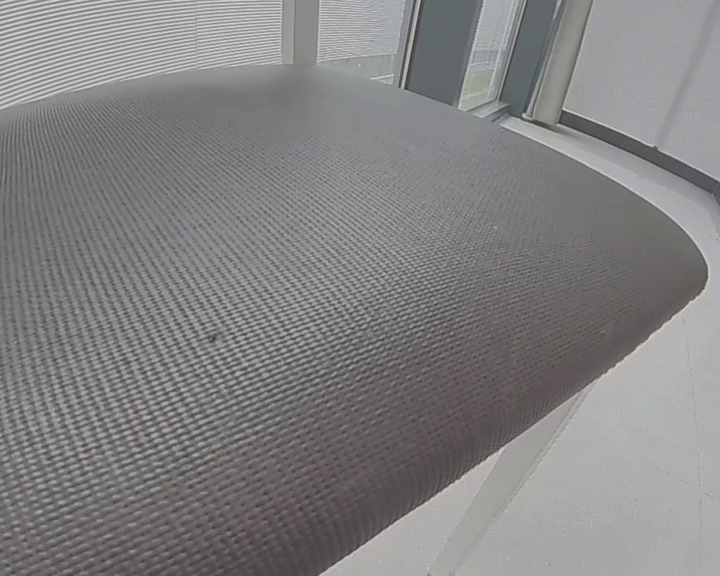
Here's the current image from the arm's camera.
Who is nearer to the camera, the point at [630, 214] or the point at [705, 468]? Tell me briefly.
The point at [630, 214] is nearer the lens.

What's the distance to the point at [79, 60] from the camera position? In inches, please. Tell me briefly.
17.6 inches or so.

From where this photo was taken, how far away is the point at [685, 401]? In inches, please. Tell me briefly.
I'd say 30.2 inches.

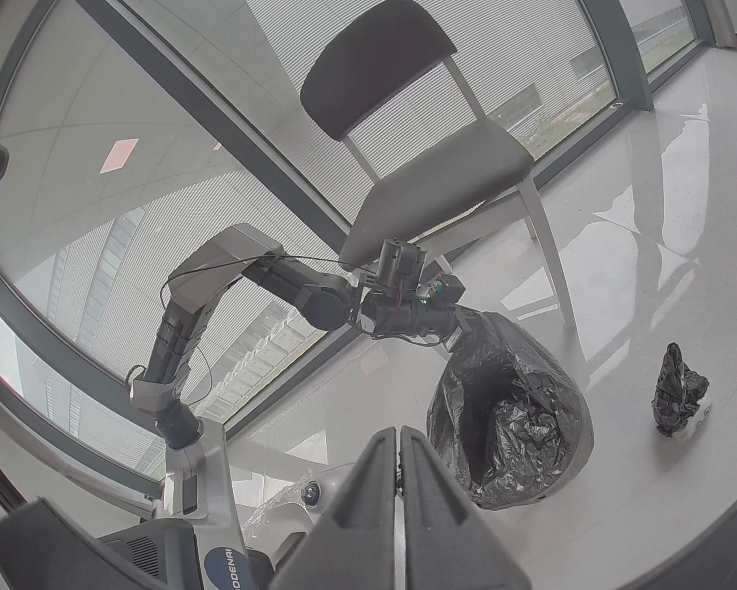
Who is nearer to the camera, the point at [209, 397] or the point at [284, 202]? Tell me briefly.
The point at [284, 202] is nearer the lens.

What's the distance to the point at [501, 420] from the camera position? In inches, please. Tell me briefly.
12.2 inches or so.

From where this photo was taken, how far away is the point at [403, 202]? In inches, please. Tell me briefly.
I'd say 16.7 inches.

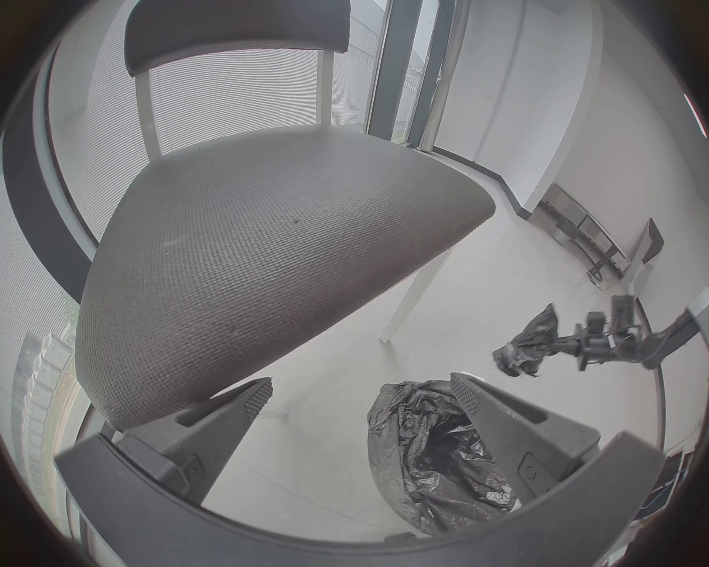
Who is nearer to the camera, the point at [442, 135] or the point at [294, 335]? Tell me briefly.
The point at [294, 335] is nearer the lens.

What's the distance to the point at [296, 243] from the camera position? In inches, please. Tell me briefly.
3.2 inches or so.

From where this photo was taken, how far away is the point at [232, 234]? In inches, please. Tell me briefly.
I'd say 3.2 inches.

